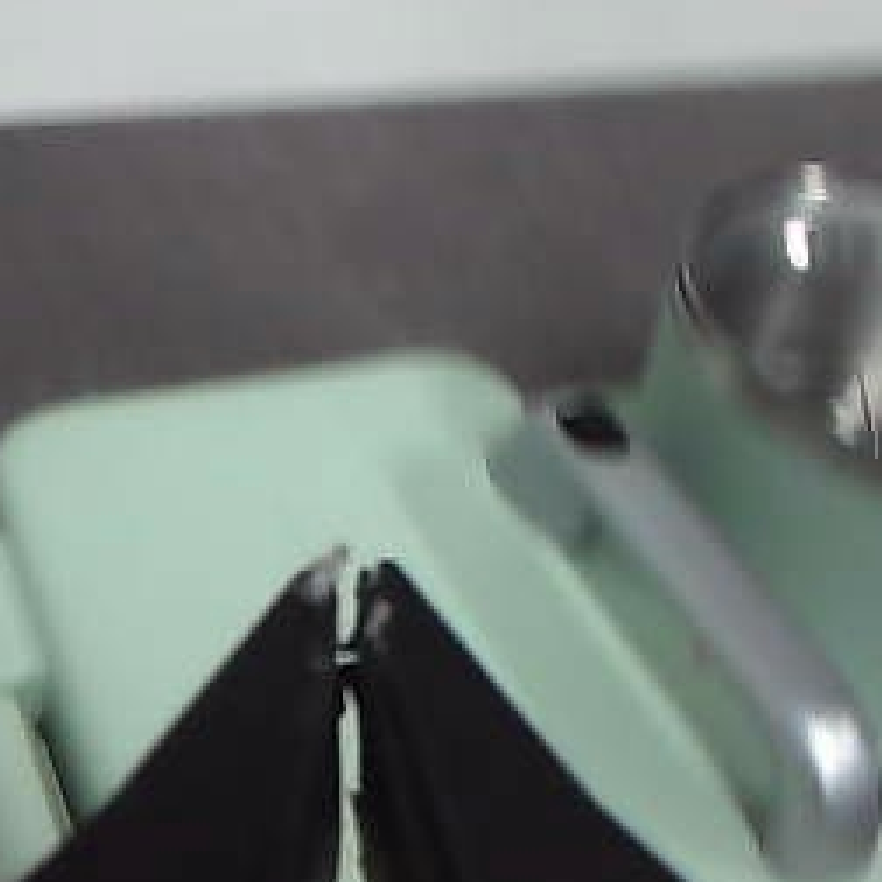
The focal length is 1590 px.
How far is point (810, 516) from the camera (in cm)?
40.9
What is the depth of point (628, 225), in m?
0.760
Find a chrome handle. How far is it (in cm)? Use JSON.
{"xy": [575, 470], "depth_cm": 41.2}
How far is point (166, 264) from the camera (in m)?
0.674
